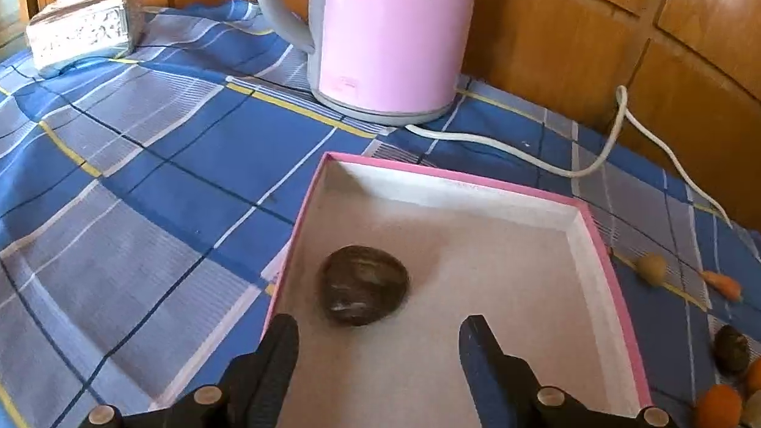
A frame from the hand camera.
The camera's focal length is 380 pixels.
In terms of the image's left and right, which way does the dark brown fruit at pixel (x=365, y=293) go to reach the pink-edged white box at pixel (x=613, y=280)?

Right.

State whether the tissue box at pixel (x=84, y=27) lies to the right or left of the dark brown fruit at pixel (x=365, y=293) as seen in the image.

Left.

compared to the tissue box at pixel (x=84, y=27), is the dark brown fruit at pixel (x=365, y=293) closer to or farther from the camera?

Closer.

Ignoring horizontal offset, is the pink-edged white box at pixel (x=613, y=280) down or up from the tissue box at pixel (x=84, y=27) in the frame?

Down.

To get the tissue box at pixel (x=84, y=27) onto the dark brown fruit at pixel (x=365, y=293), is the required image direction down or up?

Down.

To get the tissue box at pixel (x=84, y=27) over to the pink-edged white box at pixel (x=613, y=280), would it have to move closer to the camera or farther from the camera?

Closer.

